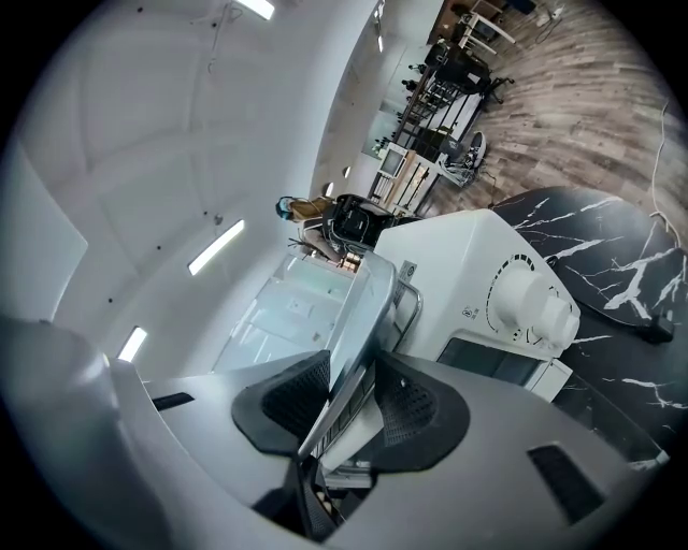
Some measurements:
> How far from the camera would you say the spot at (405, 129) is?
About 2.12 meters
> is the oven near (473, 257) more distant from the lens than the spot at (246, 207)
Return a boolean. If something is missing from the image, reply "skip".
False
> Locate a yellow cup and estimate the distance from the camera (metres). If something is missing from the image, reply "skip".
skip
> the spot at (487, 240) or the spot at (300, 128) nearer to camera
The spot at (487, 240)
